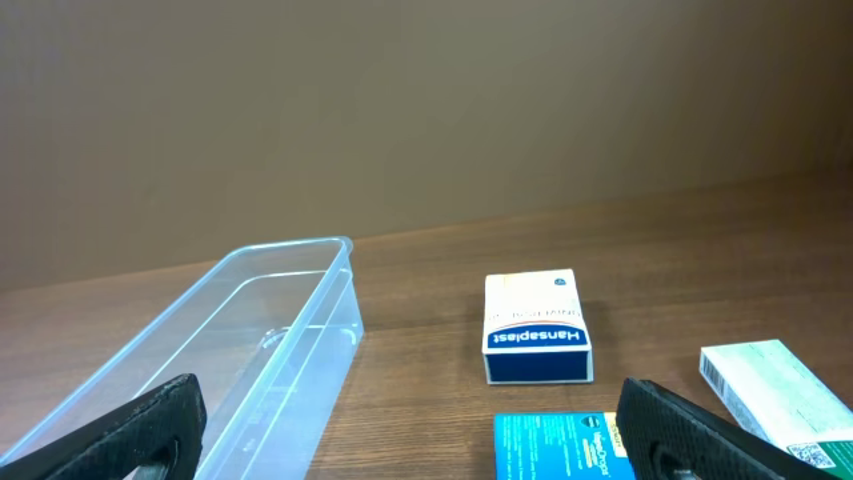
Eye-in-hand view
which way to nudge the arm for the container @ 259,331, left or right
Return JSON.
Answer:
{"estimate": "left"}
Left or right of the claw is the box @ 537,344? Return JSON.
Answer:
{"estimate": "right"}
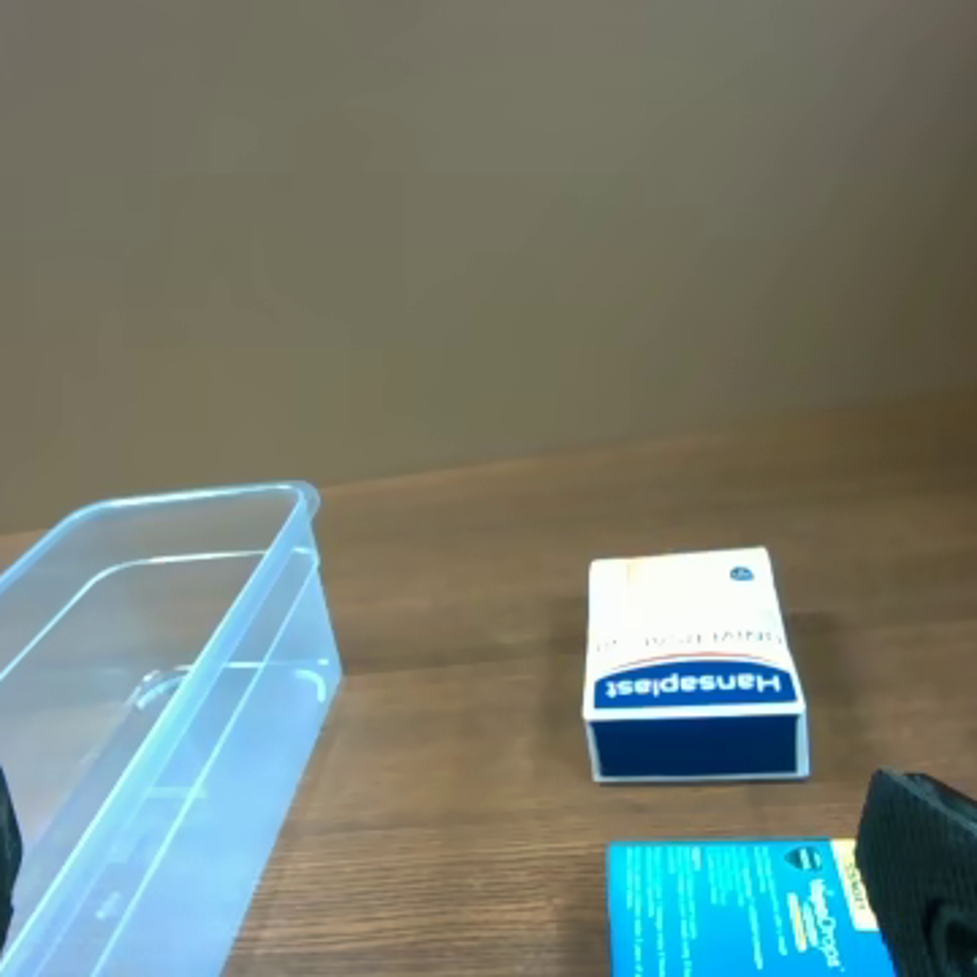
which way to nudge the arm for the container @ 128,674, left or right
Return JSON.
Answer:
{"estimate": "left"}
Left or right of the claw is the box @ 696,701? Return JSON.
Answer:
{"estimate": "right"}
